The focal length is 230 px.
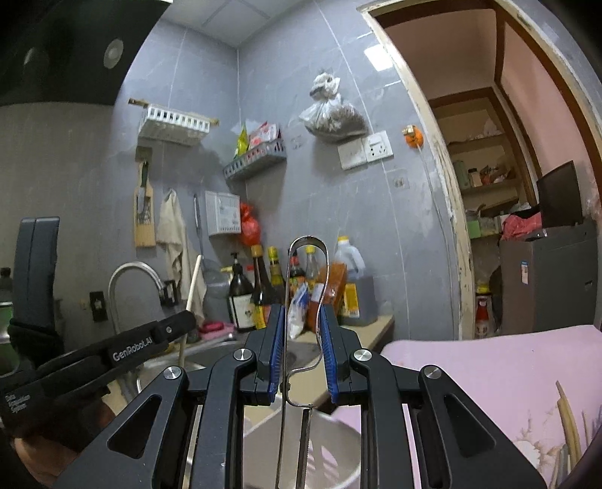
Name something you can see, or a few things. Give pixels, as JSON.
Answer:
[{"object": "white utensil holder", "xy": [339, 451]}, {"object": "pink cloth", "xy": [489, 369]}]

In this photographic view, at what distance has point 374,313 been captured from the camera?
0.609 m

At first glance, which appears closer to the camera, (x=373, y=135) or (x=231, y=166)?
(x=373, y=135)

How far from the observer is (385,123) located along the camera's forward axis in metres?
0.599

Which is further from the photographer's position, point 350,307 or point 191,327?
point 350,307

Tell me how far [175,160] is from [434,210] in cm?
86.0

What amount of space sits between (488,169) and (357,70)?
1.480 metres

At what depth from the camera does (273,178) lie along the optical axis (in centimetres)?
87.6

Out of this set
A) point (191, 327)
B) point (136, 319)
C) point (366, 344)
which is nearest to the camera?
point (191, 327)

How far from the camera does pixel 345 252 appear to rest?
25.08 inches

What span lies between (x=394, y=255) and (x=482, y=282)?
140.0 centimetres

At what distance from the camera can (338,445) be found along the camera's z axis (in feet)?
0.298

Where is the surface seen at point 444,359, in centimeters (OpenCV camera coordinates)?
(24.0, 17.8, 29.4)

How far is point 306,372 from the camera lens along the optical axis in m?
0.385

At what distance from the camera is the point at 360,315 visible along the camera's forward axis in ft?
1.921

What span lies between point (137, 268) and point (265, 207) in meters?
0.581

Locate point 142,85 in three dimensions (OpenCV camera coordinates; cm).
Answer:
(-61.6, -65.2, 57.4)

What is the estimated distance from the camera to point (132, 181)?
57.3 centimetres
